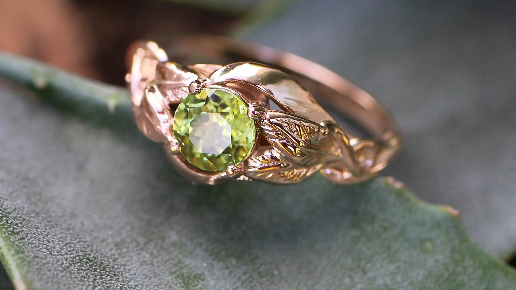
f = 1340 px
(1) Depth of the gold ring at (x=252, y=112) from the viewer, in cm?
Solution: 9.6 cm
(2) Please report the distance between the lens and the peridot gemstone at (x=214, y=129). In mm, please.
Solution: 93 mm
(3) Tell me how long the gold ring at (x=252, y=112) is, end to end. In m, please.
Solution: 0.020 m
